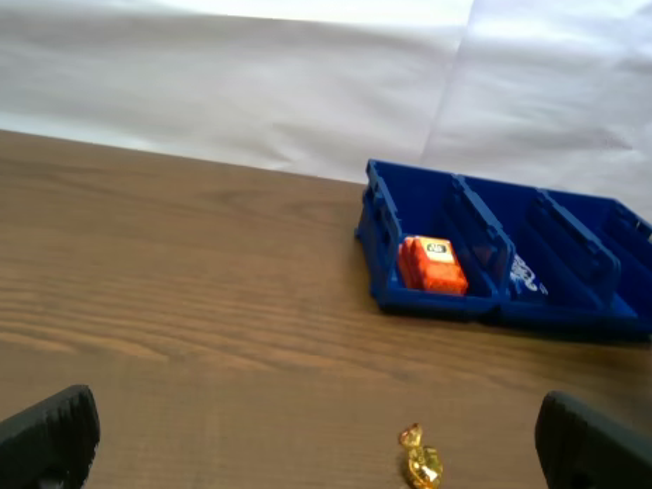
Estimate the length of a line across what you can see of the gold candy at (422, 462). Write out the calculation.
Physical size ~ 2.1 cm
Endpoints: (405, 466), (438, 459)
Apparent size = sqrt((438 - 405)**2 + (466 - 459)**2) = 34 px
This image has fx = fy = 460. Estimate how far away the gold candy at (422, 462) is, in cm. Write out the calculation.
Depth = focal length * physical size / apparent size = 460 * 2.1 / 34 = 28.4 cm
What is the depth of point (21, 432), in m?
0.078
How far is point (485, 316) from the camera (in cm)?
40.1
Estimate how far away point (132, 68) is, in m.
0.540
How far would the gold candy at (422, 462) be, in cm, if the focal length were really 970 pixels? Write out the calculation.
Depth = focal length * physical size / apparent size = 970 * 2.1 / 34 = 59.9 cm
